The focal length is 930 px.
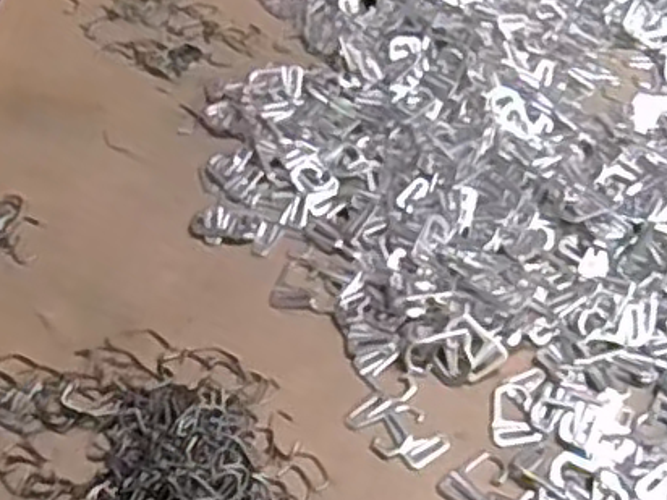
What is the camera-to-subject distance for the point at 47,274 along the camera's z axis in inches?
25.59

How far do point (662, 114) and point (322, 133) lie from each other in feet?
0.913

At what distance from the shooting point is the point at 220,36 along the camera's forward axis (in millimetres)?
826

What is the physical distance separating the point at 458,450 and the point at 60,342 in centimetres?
25.9

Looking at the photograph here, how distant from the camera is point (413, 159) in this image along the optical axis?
27.61 inches

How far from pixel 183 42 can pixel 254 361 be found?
1.109 feet

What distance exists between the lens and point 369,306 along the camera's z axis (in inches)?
24.06

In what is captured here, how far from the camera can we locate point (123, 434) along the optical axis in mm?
547

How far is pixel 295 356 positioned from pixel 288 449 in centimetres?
7.1

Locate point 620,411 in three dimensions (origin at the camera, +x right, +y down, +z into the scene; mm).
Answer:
(178, 100, 552)

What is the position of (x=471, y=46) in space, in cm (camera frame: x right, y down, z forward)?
(11.7, -16.6, 77.4)

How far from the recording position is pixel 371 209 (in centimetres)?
67.1

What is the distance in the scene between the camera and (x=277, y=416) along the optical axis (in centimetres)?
56.3

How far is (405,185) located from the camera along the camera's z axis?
685mm

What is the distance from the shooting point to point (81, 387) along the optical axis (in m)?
0.580

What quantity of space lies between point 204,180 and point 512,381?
0.276 meters

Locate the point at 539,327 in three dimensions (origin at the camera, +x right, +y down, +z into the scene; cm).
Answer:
(13.6, 5.1, 59.7)
